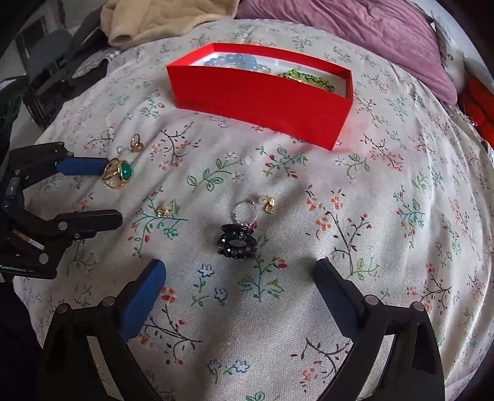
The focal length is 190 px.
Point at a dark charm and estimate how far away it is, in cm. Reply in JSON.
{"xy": [237, 242], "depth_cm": 11.4}
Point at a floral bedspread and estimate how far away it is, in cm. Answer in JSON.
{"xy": [395, 205], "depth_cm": 12.4}
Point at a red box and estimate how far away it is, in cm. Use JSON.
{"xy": [309, 113], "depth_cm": 13.6}
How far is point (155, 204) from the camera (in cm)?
13.4
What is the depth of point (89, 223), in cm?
9.4
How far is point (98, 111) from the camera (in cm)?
20.6
